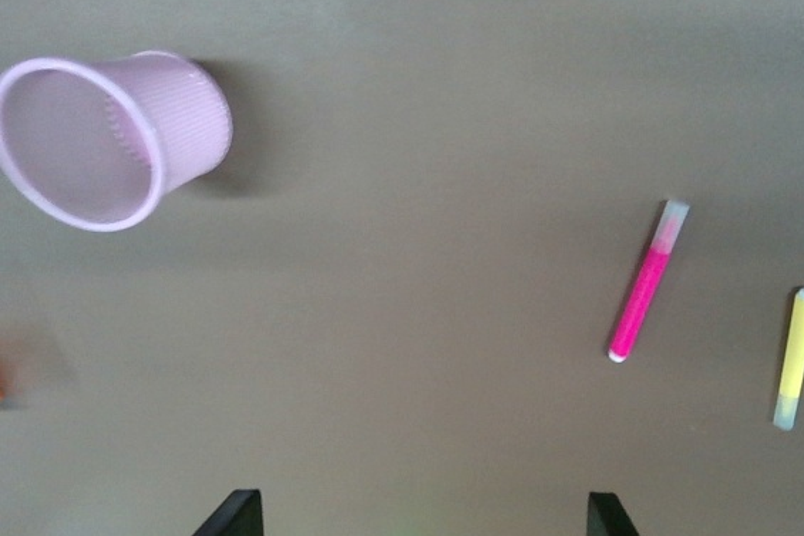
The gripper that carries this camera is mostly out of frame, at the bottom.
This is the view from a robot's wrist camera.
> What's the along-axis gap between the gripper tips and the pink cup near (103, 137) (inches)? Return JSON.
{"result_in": 8}
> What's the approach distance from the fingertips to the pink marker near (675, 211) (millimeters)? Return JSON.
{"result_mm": 232}
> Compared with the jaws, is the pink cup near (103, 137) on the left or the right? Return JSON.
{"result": "left"}
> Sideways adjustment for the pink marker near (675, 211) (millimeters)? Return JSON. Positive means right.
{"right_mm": 161}
